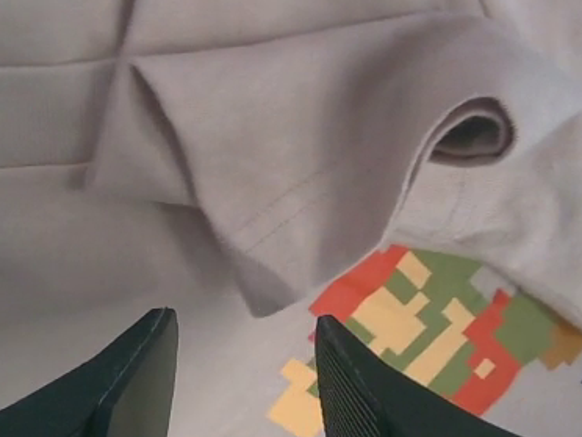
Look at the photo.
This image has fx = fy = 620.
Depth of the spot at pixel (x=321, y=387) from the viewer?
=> about 5 inches
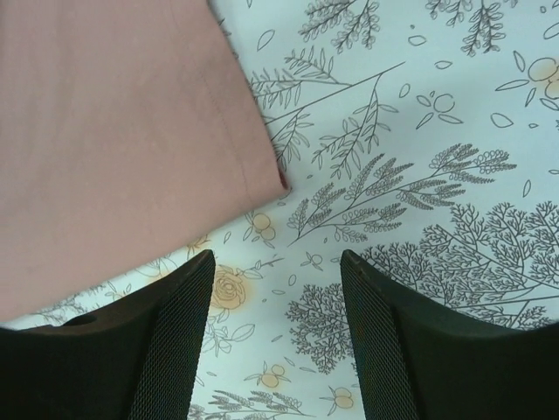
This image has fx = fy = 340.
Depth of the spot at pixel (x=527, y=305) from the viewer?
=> about 6 inches
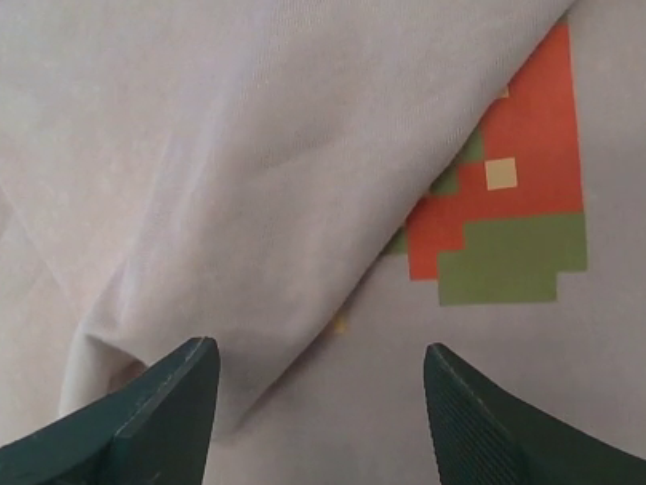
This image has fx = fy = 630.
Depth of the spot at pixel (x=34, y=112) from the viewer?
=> about 9 inches
